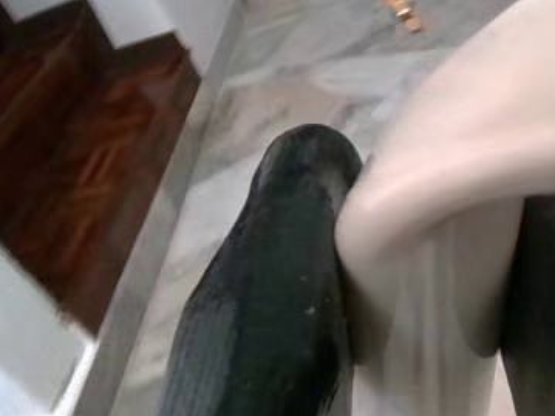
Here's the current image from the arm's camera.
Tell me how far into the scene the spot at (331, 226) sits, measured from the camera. Approximately 7.2 centimeters.
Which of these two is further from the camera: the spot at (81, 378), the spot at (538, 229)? The spot at (81, 378).
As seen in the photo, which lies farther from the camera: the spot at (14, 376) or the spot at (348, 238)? The spot at (14, 376).
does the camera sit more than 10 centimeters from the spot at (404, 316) No.
